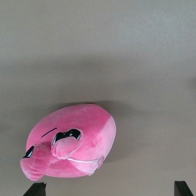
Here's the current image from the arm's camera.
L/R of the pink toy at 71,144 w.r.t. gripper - Left.
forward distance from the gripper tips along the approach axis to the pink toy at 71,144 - 16.3 centimeters.
